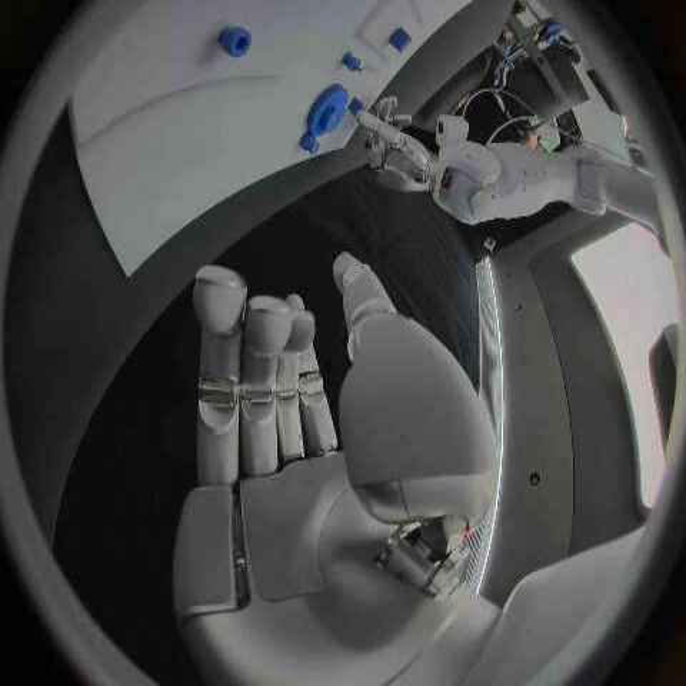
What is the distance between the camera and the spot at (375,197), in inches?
About 39.4 inches from the camera.
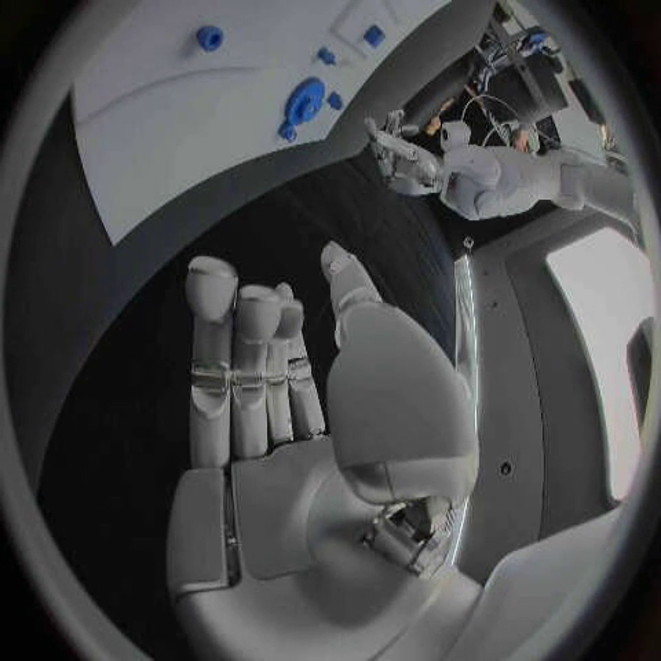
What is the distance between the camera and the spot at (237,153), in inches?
About 6.6 inches from the camera.
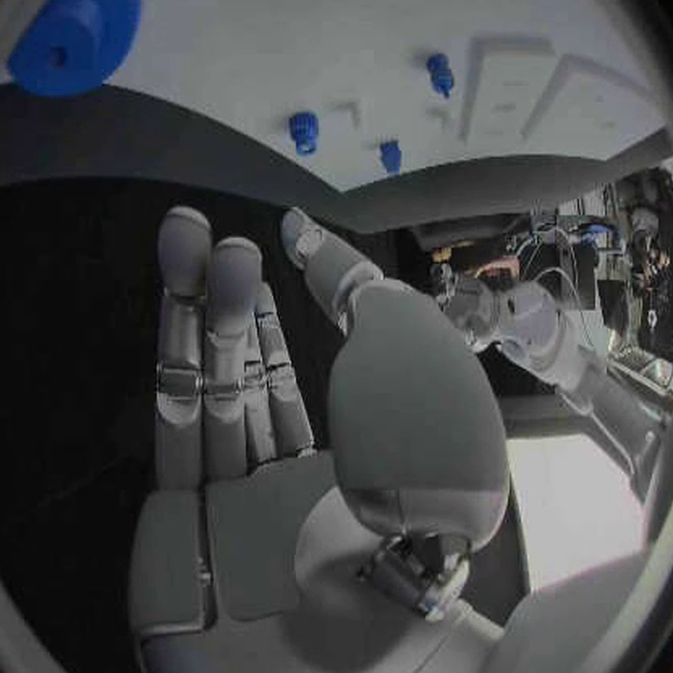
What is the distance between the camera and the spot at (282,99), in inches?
About 4.1 inches from the camera.
